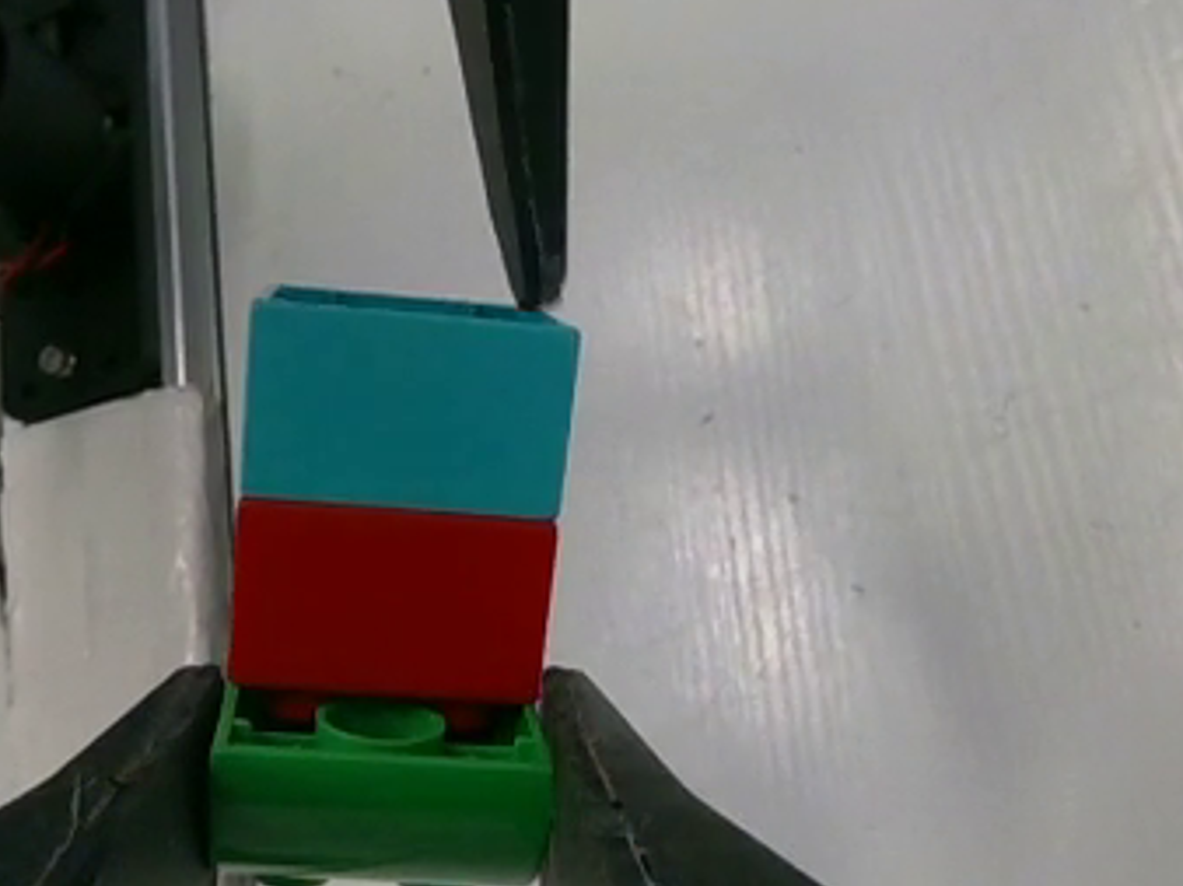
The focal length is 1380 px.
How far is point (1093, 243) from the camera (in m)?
0.338
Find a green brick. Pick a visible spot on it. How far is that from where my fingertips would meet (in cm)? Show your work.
Where the fingertips would meet: pixel (380, 700), depth ~ 14.9 cm
Green brick: pixel (386, 765), depth ~ 12.6 cm
Forward = object depth - fingertip depth = 12.6 - 14.9 = -2.3 cm
Right of the fingertips ~ 0.1 cm
Down from the fingertips ~ 0.3 cm
Distance = sqrt(forward**2 + right**2 + down**2) = sqrt((-2.3)**2 + 0.1**2 + 0.3**2) = 2.3 cm
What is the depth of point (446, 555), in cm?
13.2
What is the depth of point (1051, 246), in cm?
34.4
